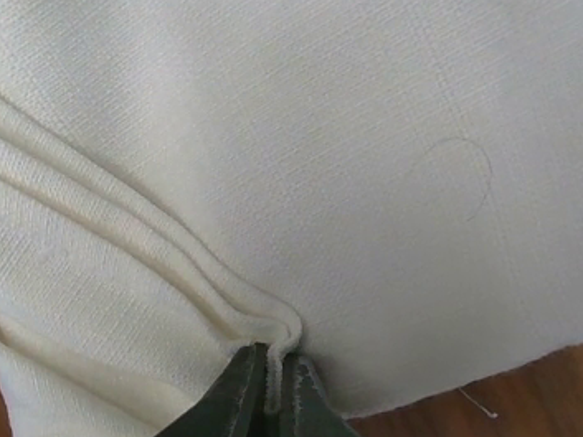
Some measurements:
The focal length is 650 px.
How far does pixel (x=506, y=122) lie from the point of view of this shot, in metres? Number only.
0.123
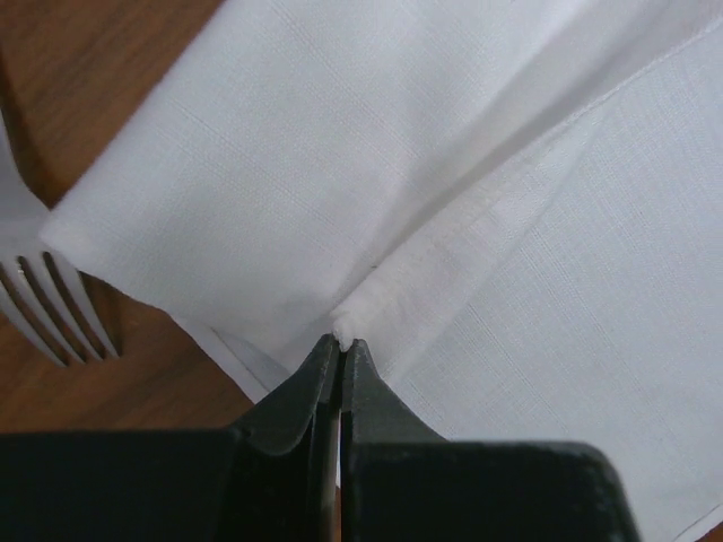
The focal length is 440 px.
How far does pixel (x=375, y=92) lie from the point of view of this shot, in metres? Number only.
0.147
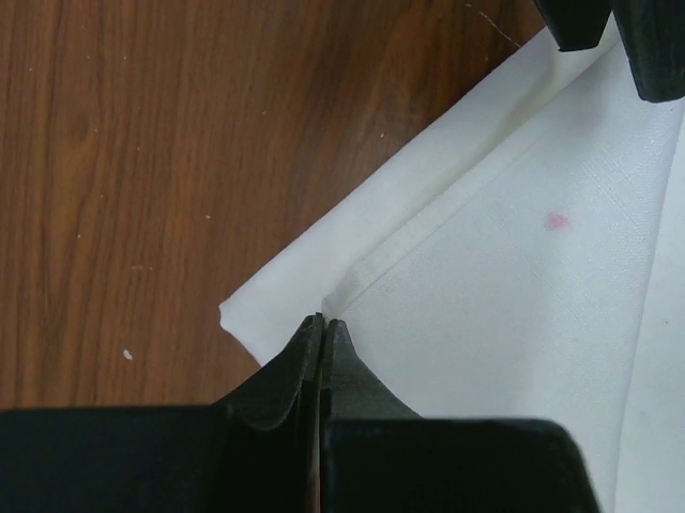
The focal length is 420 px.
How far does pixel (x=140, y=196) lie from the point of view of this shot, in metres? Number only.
0.214
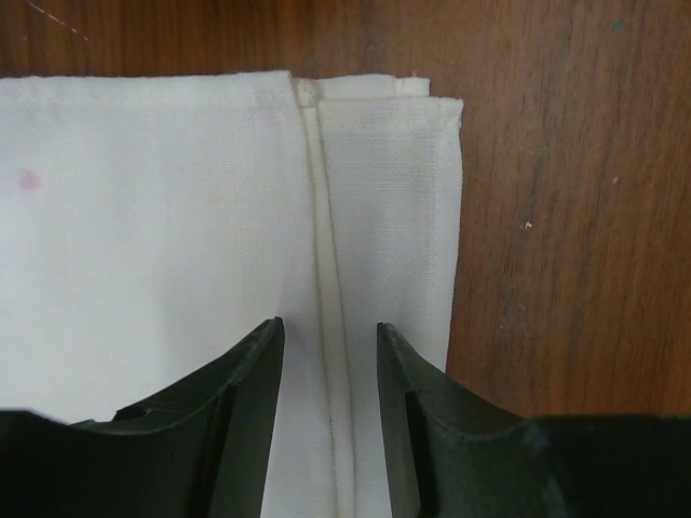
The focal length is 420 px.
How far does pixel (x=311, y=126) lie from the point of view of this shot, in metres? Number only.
0.144
